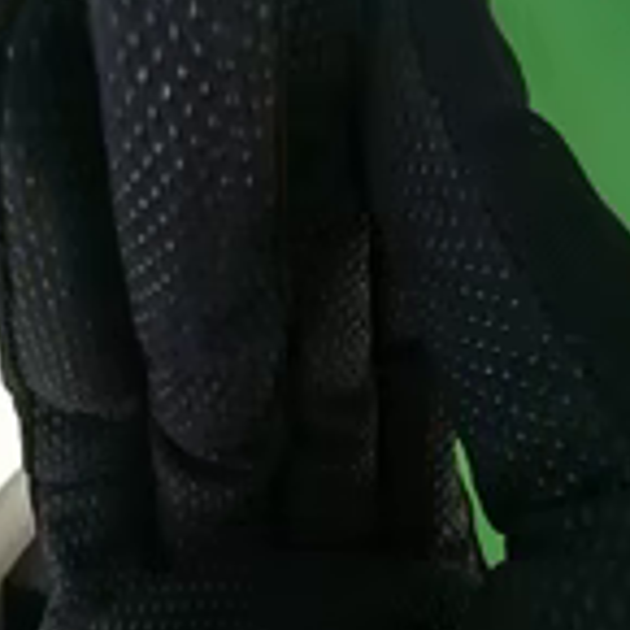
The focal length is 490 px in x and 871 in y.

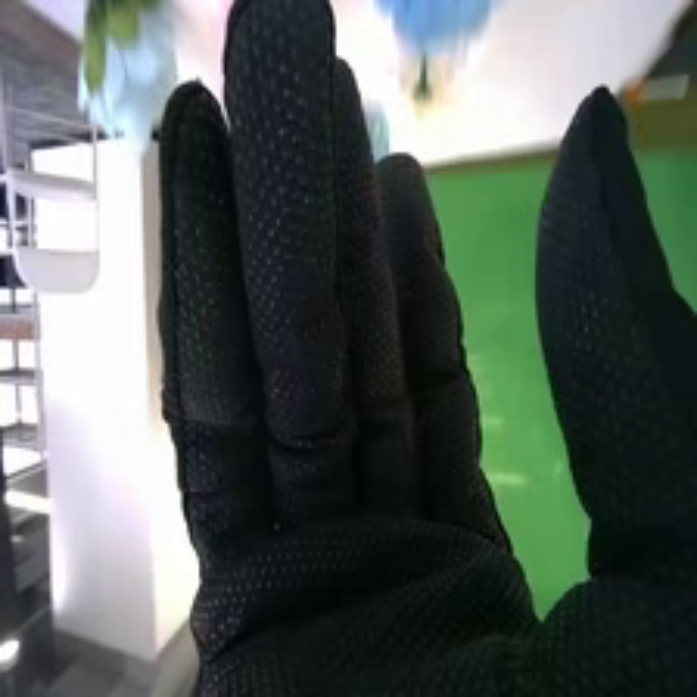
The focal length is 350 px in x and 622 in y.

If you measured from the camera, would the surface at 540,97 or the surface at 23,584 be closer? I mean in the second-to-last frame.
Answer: the surface at 540,97
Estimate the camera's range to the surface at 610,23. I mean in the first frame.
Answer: 1080 mm
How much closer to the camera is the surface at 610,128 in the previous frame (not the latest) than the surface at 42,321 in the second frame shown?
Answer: 1731 mm
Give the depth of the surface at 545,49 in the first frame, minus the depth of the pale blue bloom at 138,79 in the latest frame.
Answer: 961 mm
